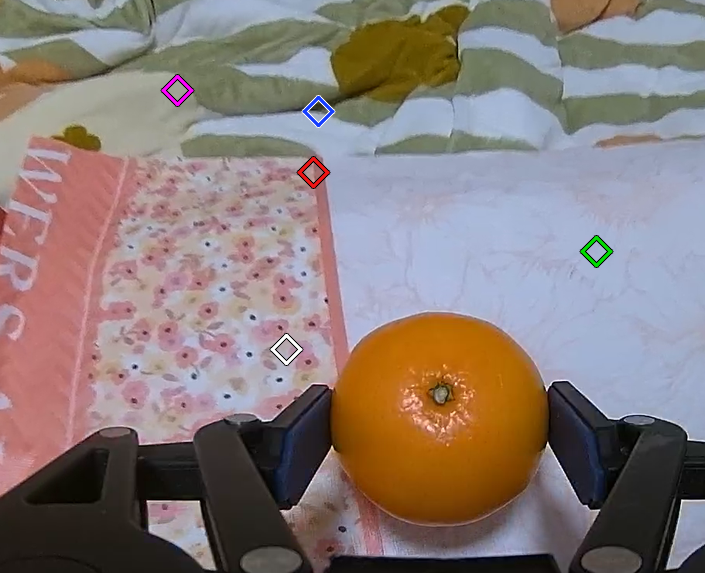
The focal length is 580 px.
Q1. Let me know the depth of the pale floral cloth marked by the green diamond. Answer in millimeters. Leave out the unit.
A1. 249

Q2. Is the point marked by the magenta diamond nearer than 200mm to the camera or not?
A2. Nope.

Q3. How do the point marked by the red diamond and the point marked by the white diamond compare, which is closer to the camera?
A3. point marked by the white diamond

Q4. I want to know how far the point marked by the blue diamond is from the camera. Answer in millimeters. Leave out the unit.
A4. 611

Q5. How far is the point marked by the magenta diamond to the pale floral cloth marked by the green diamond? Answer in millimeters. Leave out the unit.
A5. 495

